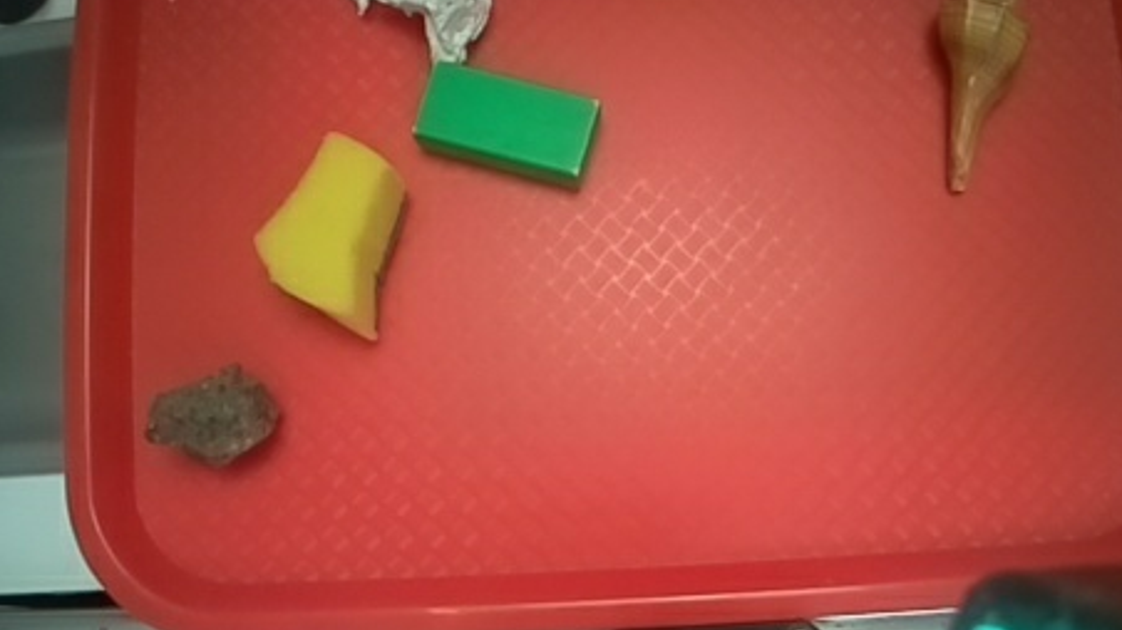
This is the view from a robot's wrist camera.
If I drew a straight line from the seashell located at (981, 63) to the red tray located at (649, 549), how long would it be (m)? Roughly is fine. 0.21 m
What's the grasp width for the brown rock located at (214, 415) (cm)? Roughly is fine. 3 cm
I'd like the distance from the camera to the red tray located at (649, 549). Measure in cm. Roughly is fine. 29 cm
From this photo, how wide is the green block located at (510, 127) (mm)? 32 mm
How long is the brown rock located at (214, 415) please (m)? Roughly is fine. 0.04 m
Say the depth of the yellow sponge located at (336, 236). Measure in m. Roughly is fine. 0.27 m
